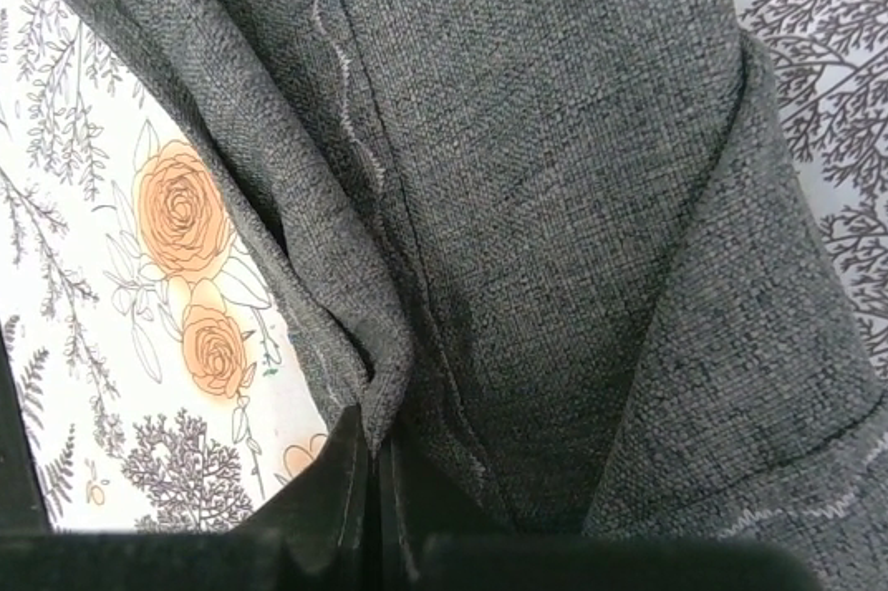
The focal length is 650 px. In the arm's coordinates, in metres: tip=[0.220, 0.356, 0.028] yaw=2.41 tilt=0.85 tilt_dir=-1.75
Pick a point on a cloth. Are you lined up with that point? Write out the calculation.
Cloth: pixel (494, 153)
Where the gripper would land if lowered vertically: (403, 408)
Error right in the picture: about 0.027 m
Error up in the picture: about 0.059 m
Picture right, in the arm's axes = (cos(yaw), sin(yaw)) = (cos(2.41), sin(2.41)) = (-0.744, 0.668)
Picture up, in the arm's axes = (-sin(yaw), cos(yaw)) = (-0.668, -0.744)
Move = error right * picture right + error up * picture up = 0.027 * (-0.744, 0.668) + 0.059 * (-0.668, -0.744) = (-0.059, -0.026) m
New position = tip + move = (0.220, 0.356) + (-0.059, -0.026) = (0.161, 0.330) m
Length of the move = sqrt((-0.059)^2 + (-0.026)^2) = 0.064 m
Lined up (within 0.02 m)? 0.064 >= 0.02, so no
